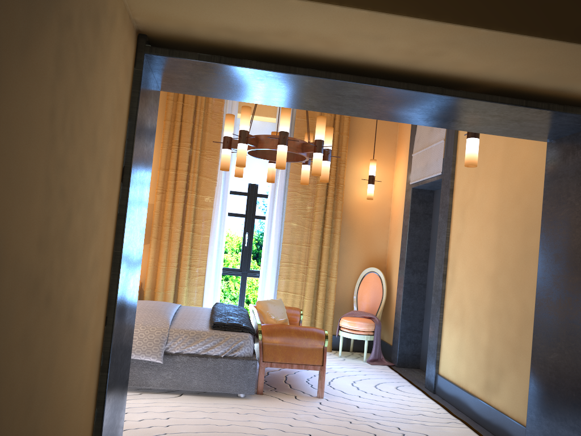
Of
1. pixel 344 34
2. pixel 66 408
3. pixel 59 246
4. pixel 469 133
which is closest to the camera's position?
pixel 59 246

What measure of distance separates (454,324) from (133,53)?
146 inches

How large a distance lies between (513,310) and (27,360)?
11.2 ft

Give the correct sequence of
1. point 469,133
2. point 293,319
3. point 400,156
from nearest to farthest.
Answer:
point 469,133
point 293,319
point 400,156

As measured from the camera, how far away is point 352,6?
192 centimetres

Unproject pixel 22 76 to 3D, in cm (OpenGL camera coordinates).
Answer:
(-62, 35, -117)

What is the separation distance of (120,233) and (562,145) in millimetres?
2620

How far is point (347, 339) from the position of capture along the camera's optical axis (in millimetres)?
6736

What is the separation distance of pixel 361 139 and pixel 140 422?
4.73 meters

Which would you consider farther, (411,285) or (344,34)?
(411,285)

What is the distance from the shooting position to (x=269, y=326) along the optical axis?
4306mm

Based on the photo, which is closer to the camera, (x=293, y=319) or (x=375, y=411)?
(x=375, y=411)

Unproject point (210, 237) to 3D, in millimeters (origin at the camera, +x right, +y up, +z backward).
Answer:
(-1016, -107, -6411)

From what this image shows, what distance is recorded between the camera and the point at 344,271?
678 centimetres

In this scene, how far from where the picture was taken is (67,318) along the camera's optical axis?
5.62 feet

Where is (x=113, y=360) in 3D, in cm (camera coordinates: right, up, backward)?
(-83, -62, -236)

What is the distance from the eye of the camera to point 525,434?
315 centimetres

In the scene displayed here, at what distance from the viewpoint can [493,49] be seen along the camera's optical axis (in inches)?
84.9

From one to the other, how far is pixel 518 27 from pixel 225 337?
3.10 metres

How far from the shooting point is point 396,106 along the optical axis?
2791 millimetres

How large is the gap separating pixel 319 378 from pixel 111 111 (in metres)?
3.11

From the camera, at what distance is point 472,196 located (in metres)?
4.62

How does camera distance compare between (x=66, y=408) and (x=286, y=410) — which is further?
(x=286, y=410)
